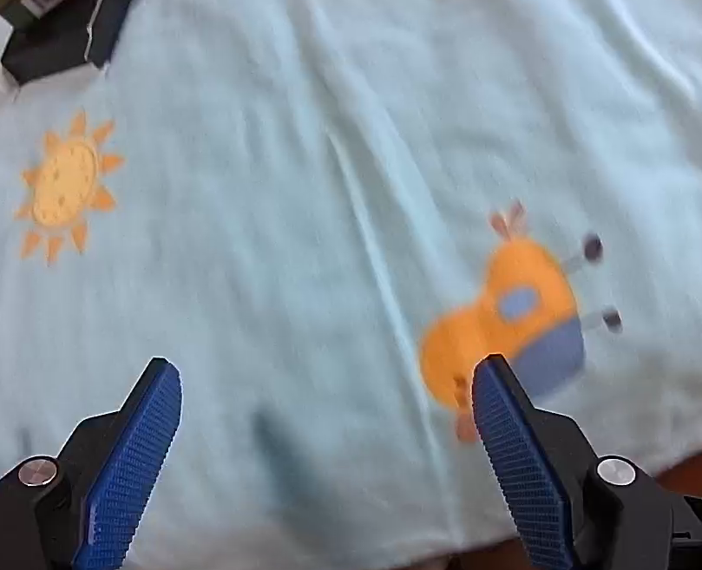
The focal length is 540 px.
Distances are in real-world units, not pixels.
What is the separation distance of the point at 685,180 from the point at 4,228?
267 mm

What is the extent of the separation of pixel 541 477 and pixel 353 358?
0.257ft

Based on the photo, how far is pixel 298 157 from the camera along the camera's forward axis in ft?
0.56

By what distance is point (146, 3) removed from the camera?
219 mm

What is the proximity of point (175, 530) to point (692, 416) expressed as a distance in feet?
0.58

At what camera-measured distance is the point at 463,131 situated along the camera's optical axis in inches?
6.17

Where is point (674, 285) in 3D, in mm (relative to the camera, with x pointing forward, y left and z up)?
(136, -95, -2)

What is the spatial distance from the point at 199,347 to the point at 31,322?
81 millimetres

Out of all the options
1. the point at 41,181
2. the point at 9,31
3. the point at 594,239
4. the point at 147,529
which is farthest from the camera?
the point at 9,31

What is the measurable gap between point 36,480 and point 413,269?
0.11m

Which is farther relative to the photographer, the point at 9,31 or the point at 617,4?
the point at 9,31

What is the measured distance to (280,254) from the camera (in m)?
0.16

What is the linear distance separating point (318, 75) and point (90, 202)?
10.3cm

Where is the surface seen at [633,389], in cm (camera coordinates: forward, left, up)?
(14.2, -8.4, -3.3)

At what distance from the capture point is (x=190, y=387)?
163 mm

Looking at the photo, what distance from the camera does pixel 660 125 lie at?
14.2 cm

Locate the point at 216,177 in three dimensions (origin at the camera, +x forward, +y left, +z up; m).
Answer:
(0.179, 0.047, 0.037)

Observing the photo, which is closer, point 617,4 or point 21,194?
point 617,4

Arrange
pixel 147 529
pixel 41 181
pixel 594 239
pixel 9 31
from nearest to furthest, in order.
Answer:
pixel 594 239, pixel 147 529, pixel 41 181, pixel 9 31

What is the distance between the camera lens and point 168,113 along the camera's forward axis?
0.639 ft

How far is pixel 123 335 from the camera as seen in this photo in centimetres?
17.4

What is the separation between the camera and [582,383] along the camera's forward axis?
0.14m
